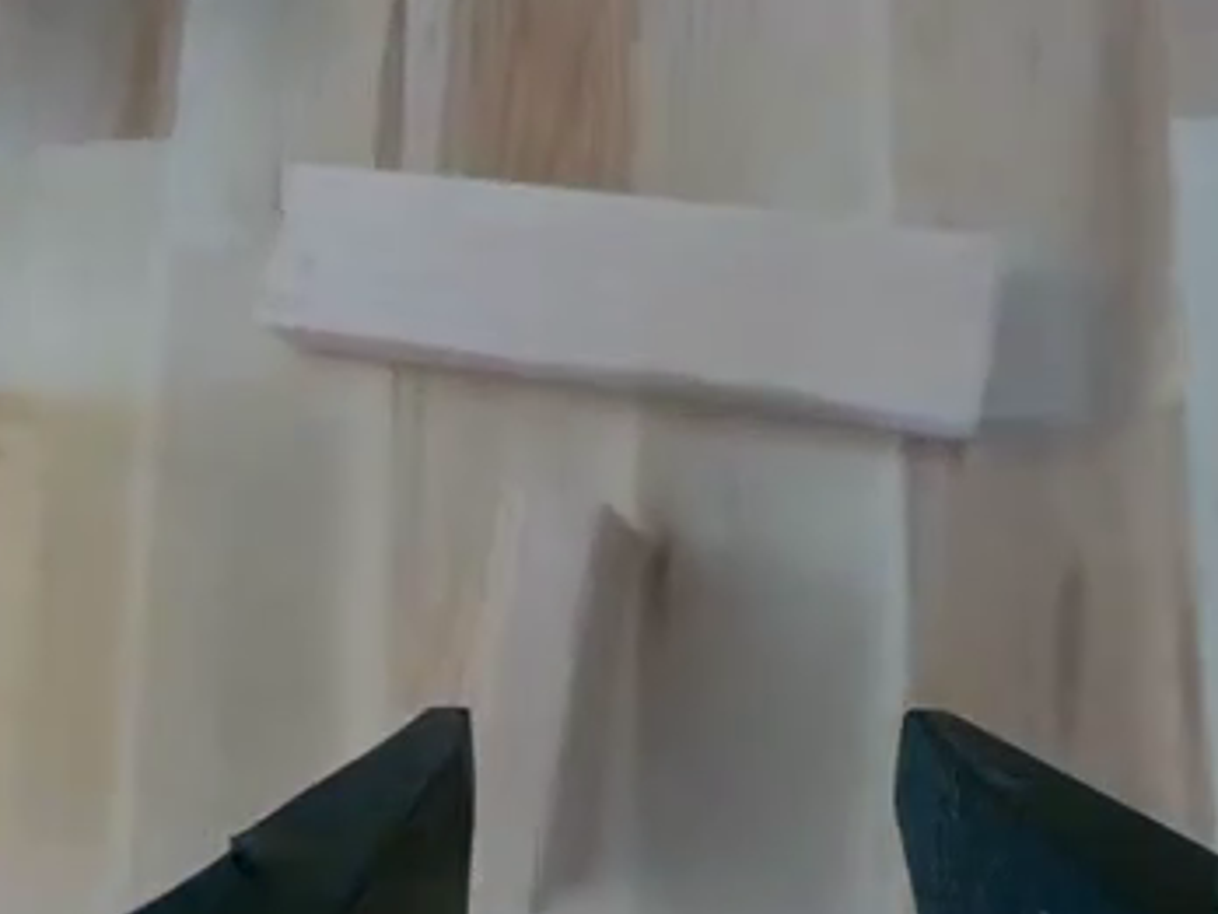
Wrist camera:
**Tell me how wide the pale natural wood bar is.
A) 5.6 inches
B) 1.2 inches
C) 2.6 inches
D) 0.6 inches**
B

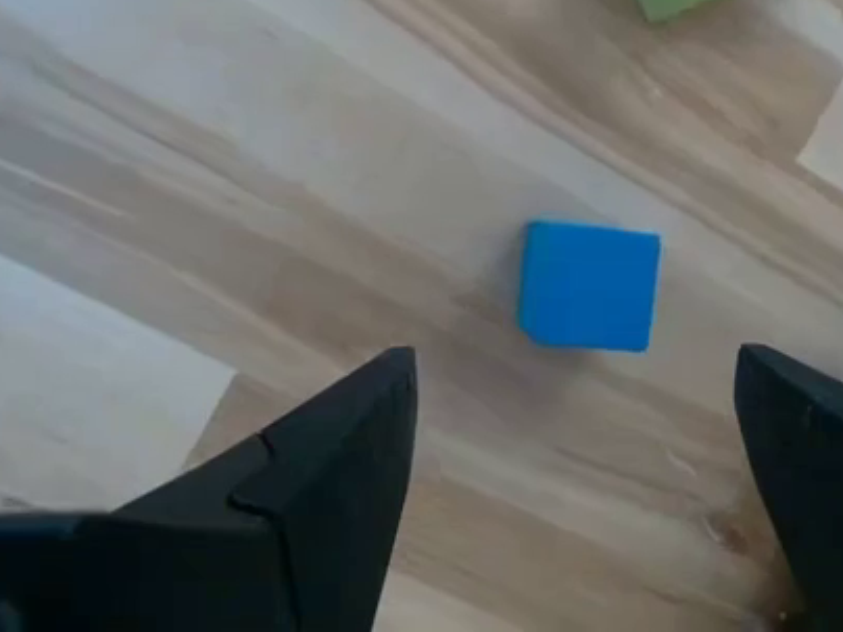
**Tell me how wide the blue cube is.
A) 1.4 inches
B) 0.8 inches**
A

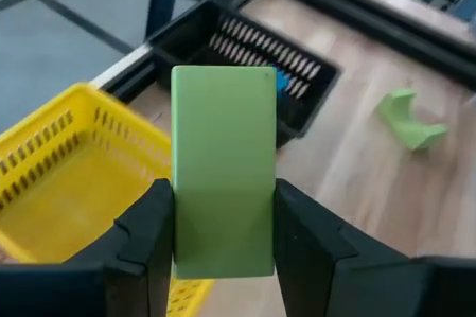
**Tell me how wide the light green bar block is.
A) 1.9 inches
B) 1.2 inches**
B

